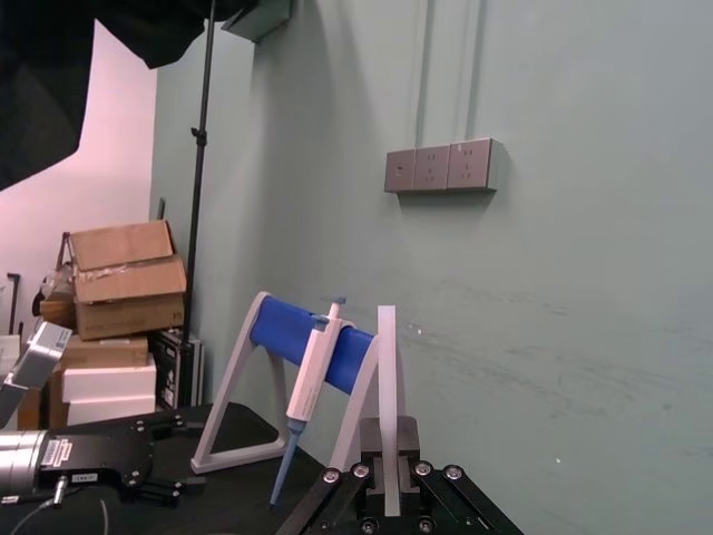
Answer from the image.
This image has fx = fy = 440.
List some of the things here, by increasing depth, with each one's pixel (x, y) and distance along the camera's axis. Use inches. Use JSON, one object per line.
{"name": "blue white pipette stand", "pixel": [364, 367], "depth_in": 18.1}
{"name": "white pipette", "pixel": [323, 337], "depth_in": 19.5}
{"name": "wall power socket", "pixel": [469, 162], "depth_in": 30.9}
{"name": "wall power socket", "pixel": [431, 163], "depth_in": 33.5}
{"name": "wall power socket", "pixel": [400, 164], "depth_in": 36.0}
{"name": "black softbox", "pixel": [46, 46], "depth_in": 44.3}
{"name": "white foam box", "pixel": [82, 411], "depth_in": 62.3}
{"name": "white foam box", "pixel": [89, 383], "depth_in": 62.5}
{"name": "brown cardboard box", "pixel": [57, 409], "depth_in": 62.8}
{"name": "brown cardboard box", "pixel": [132, 351], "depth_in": 66.1}
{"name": "brown cardboard box", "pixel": [129, 279], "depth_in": 67.2}

